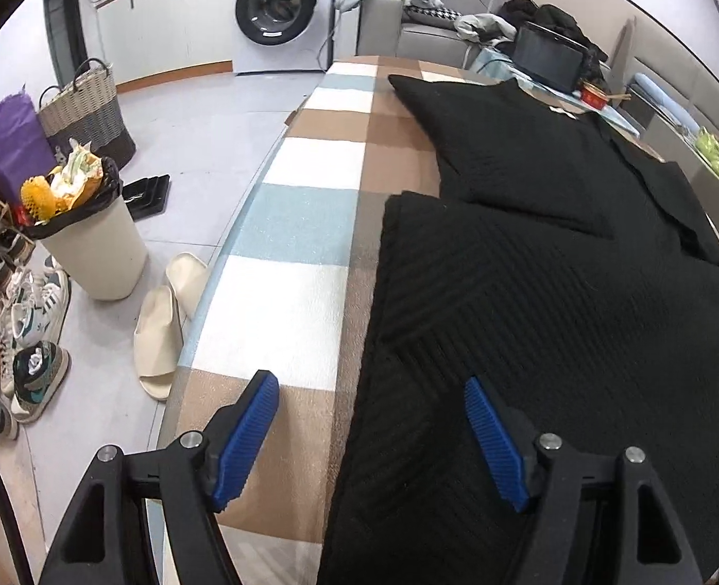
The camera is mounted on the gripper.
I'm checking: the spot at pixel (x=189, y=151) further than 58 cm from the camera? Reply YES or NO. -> YES
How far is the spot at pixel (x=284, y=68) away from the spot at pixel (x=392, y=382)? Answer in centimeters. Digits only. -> 221.0
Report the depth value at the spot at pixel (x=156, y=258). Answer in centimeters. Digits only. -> 83.9
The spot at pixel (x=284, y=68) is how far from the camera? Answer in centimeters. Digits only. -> 167.0
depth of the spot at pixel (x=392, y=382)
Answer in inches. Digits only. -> 5.2
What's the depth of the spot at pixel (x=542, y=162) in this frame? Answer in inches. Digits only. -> 9.7
